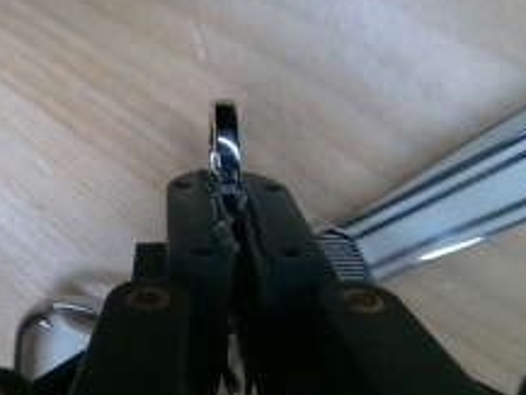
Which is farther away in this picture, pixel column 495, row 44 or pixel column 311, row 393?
As for pixel column 495, row 44 and pixel column 311, row 393, the farther away is pixel column 495, row 44.

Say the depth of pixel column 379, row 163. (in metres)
Pixel column 379, row 163 lies at roughly 0.121 m from the camera.

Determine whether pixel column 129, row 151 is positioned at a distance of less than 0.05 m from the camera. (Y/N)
N

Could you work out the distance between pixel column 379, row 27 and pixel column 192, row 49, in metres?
Measured point to point, pixel column 379, row 27 and pixel column 192, row 49 are 0.041 m apart.

